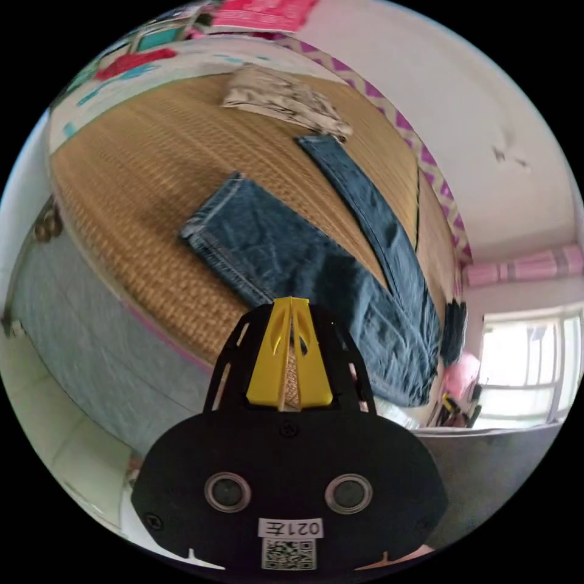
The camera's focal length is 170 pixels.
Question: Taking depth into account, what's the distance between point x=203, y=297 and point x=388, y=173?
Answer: Estimated: 0.802 m.

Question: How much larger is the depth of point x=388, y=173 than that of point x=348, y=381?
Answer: By about 0.471 m.

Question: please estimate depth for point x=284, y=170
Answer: I'd estimate 0.280 m.

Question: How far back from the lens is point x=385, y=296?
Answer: It's roughly 0.374 m from the lens.

